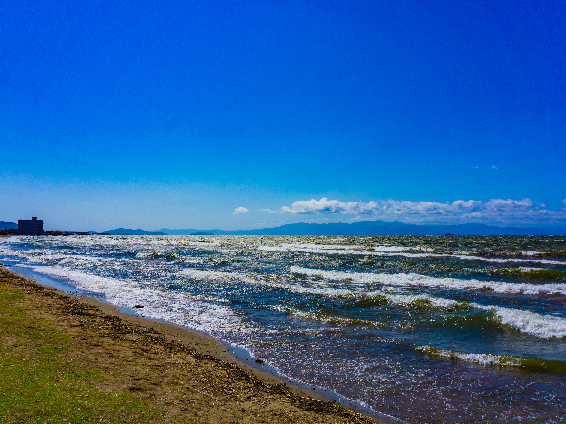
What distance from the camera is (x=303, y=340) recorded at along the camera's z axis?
9732 millimetres

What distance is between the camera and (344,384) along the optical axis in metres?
6.76

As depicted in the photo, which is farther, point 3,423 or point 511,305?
point 511,305

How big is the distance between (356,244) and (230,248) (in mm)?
27240

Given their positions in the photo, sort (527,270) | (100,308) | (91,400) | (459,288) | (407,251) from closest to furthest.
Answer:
(91,400)
(100,308)
(459,288)
(527,270)
(407,251)

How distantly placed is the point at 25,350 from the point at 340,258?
3204 cm

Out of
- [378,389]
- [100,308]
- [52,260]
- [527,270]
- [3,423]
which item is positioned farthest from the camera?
[52,260]

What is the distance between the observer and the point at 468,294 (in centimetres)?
1746

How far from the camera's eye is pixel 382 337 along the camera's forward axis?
33.2 ft

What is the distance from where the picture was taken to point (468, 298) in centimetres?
1636

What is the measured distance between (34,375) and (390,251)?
1802 inches

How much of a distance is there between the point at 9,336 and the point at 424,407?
892cm

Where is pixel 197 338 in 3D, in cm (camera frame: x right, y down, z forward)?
(-281, 417, 976)

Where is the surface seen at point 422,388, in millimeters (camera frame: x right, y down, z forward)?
(3041, 3887, 6678)

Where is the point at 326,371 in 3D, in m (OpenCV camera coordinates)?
(1.06, 3.95, 7.42)

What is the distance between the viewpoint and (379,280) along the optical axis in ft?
71.5

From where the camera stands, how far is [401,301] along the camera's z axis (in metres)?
14.8

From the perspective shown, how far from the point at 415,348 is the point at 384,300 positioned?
6.23 meters

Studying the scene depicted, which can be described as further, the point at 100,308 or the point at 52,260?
the point at 52,260

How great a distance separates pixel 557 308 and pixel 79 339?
741 inches

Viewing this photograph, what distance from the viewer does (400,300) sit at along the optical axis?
14.9 meters

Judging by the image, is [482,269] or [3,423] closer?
[3,423]

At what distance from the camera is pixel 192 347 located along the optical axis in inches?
345
